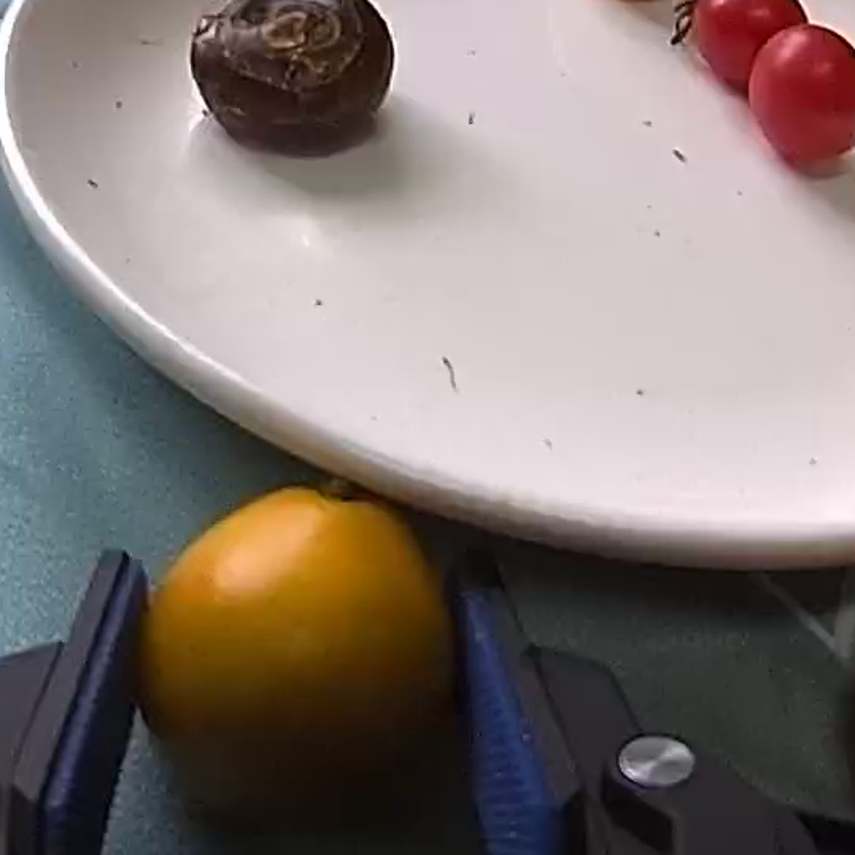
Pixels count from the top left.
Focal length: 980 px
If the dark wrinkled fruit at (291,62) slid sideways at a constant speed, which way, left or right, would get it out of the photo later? right
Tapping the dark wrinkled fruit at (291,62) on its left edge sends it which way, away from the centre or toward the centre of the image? toward the centre
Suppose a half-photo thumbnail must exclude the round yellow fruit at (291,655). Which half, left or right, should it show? right
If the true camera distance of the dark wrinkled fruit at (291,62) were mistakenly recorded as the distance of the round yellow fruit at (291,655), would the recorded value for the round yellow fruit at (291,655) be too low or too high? too high
